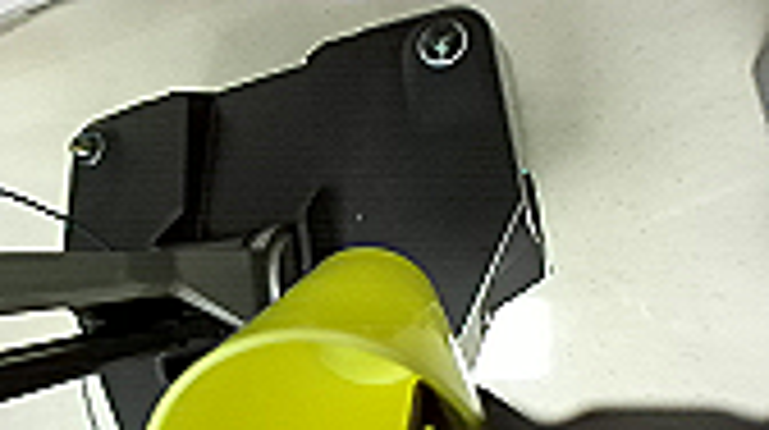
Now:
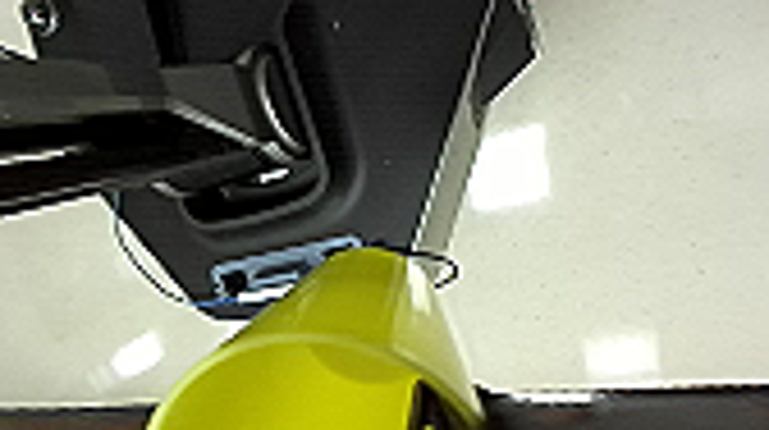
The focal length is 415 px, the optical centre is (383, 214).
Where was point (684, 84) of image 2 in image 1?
[691, 318]
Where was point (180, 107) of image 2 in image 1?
[182, 290]
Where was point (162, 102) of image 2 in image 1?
[167, 286]
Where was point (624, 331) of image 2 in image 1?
out of view
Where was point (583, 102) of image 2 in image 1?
[589, 316]
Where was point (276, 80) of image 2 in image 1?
[290, 262]
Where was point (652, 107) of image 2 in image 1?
[659, 335]
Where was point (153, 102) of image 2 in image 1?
[157, 285]
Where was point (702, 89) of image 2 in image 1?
[710, 327]
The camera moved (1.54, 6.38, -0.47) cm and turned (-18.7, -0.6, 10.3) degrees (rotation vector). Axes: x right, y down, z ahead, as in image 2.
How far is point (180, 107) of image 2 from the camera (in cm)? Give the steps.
Same point in image 1: (182, 290)
Lens distortion: small
With the camera's turn undone = (182, 290) rotated by (18.7, 0.6, -10.3) degrees = (196, 188)
Disparity in y = 188 - 107 = 81 px
Pixels from centre = 188 - 214 = -26 px
Depth = (focal length * move down - pixels from centre * move ahead) / disparity = (415 * 6.38 - (-26) * (-0.47)) / 81 = (2647.7 - 12.22) / 81 = 2635.48 / 81 = 32.5 cm
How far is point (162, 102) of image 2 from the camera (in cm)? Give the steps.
Same point in image 1: (167, 286)
Lens distortion: small
With the camera's turn undone = (167, 286) rotated by (18.7, 0.6, -10.3) degrees = (180, 187)
Disparity in y = 187 - 102 = 85 px
Pixels from centre = 187 - 214 = -27 px
Depth = (focal length * move down - pixels from centre * move ahead) / disparity = (415 * 6.38 - (-27) * (-0.47)) / 85 = (2647.7 - 12.69) / 85 = 2635.01 / 85 = 31.0 cm
